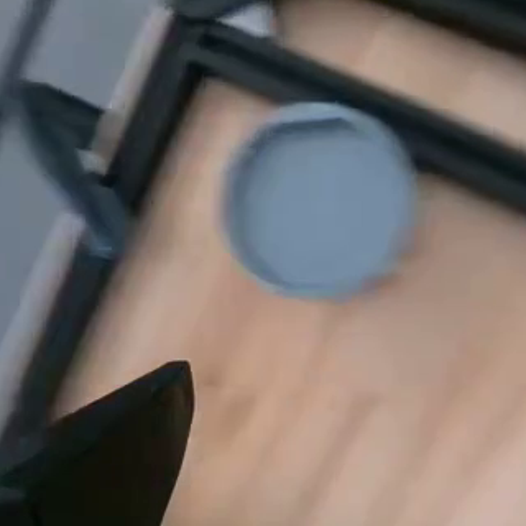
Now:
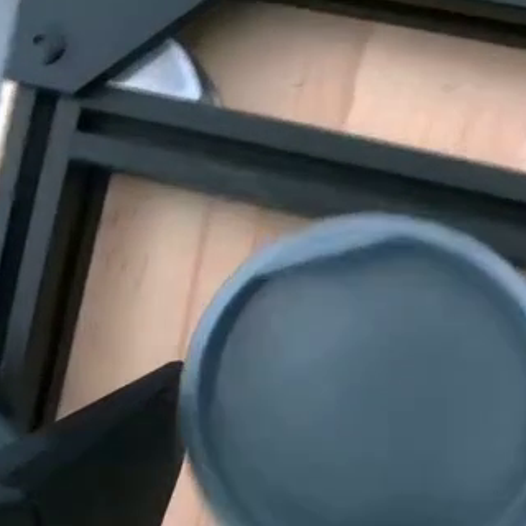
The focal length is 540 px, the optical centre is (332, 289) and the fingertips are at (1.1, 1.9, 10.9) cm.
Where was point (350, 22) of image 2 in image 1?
[373, 9]
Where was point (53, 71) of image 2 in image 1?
[189, 5]
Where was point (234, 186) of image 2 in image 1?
[278, 95]
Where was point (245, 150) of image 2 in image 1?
[287, 73]
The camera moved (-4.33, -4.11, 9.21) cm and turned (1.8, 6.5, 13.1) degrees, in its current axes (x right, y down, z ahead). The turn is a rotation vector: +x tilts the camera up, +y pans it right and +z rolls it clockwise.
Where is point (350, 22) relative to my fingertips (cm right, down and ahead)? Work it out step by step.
Match in image 1: (373, 9)
Lens distortion: small
With the camera's turn undone = (373, 9) rotated by (-1.8, -6.5, -13.1) degrees = (250, 34)
Parallax in x = 250 - 350 = -100 px
Pixels from centre = 250 - 332 = -82 px
Depth = (focal length × move right - pixels from centre × move ahead) / parallax = (540 × (-4.33) - (-82) × 9.21) / (-100) = (-2338.2 - (-755.22)) / (-100) = -1582.98 / (-100) = 15.8 cm
Right of the camera = (x - centre x) × depth / focal length = (350 - 332) × 15.8 / 540 = 0.5 cm
Down from the camera = (y - centre y) × depth / focal length = (22 - 289) × 15.8 / 540 = -7.8 cm
Offset = (right, down, depth) - fingertips = (0.5, -7.8, 15.8) - (1.1, 1.9, 10.9) = (-0.6, -9.7, 4.9) cm
Between the fingers? no
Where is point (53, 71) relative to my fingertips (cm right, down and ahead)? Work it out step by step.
Match in image 1: (189, 5)
Lens distortion: small
With the camera's turn undone = (189, 5) rotated by (-1.8, -6.5, -13.1) degrees = (63, 62)
Parallax in x = 63 - 53 = 10 px
Pixels from centre = 63 - 332 = -269 px
Depth = (focal length × move right - pixels from centre × move ahead) / parallax = (540 × (-4.33) - (-269) × 9.21) / 10 = (-2338.2 - (-2477.49)) / 10 = 139.29 / 10 = 13.9 cm
Right of the camera = (x - centre x) × depth / focal length = (53 - 332) × 13.9 / 540 = -7.2 cm
Down from the camera = (y - centre y) × depth / focal length = (71 - 289) × 13.9 / 540 = -5.6 cm
Offset = (right, down, depth) - fingertips = (-7.2, -5.6, 13.9) - (1.1, 1.9, 10.9) = (-8.3, -7.5, 3.0) cm
Between the fingers? no
